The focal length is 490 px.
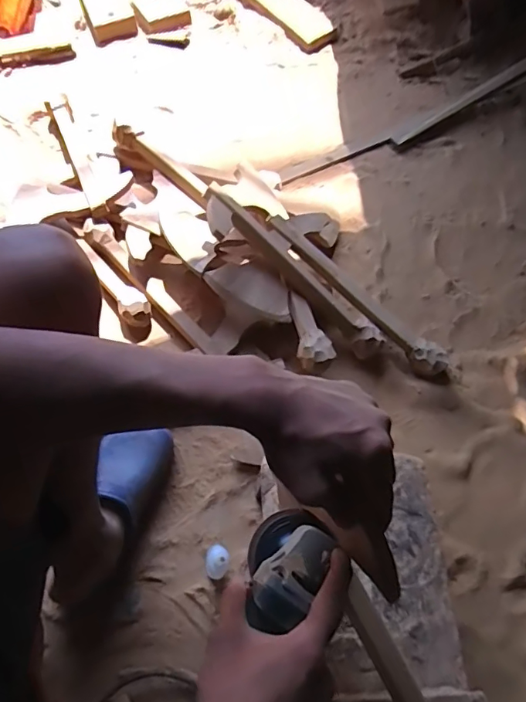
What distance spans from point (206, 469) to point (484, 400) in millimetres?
483

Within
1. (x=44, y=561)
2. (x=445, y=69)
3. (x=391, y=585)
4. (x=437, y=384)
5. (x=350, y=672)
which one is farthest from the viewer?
(x=445, y=69)

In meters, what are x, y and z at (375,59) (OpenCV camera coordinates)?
(0.256, -0.663, 1.168)

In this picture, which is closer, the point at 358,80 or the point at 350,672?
the point at 350,672

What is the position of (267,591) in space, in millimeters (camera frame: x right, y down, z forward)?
(4, 185, 367)

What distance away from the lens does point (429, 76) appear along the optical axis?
1.144m

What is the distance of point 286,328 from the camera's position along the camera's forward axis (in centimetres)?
84.0

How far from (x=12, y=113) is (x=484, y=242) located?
103.0cm

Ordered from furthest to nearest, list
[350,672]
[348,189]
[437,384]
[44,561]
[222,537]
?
[348,189]
[437,384]
[222,537]
[350,672]
[44,561]

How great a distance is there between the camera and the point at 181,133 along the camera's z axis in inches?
43.05

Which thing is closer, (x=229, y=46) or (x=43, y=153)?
(x=43, y=153)

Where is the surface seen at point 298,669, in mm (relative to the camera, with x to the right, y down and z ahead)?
(24, 213, 316)

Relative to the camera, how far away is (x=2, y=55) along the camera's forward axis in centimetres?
112.8

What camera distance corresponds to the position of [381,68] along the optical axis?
45.90 inches

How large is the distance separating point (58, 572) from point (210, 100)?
98.7 centimetres

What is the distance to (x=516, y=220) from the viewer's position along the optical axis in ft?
3.218

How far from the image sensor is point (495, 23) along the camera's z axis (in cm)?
113.5

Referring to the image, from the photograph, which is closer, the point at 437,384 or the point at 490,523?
the point at 490,523

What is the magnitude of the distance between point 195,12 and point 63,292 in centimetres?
113.4

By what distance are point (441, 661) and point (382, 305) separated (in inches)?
22.40

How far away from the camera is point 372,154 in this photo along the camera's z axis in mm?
1043

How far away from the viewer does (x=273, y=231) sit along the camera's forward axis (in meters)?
0.842

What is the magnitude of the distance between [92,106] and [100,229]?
436 millimetres
